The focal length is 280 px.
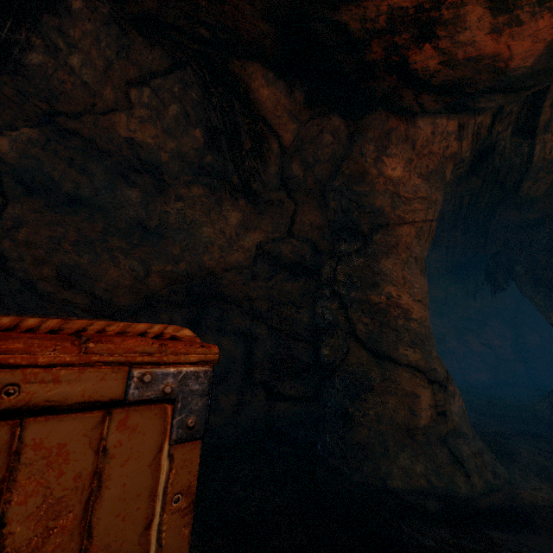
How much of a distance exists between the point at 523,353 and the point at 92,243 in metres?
16.6

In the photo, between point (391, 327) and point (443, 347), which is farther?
point (443, 347)

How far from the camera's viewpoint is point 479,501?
317 centimetres

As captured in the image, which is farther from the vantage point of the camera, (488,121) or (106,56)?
(488,121)

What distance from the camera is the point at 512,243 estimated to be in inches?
301

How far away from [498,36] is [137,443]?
432 centimetres

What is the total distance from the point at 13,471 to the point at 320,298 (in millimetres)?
4337

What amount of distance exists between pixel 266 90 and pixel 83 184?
306cm

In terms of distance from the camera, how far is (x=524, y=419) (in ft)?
21.8

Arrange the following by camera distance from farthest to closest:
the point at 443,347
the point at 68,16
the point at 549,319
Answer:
the point at 443,347 → the point at 549,319 → the point at 68,16

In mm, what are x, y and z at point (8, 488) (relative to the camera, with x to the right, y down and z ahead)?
(-551, 436, 568)

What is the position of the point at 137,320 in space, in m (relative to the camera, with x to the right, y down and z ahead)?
(-2.05, 0.66, 4.09)

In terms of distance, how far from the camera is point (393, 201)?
4.11 meters

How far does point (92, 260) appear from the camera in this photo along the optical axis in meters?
3.67

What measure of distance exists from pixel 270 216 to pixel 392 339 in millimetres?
2707

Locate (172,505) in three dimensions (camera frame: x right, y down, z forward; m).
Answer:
(-0.28, 0.62, 0.75)

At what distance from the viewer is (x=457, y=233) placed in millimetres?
8242

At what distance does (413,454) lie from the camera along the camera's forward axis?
3.47 metres

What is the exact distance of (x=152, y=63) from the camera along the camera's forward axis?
354 centimetres

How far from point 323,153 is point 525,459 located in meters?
5.39

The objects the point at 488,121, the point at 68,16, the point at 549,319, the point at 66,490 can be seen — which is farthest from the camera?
the point at 549,319

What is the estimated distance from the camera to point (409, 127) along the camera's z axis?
3949 millimetres

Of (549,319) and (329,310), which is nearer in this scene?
(329,310)
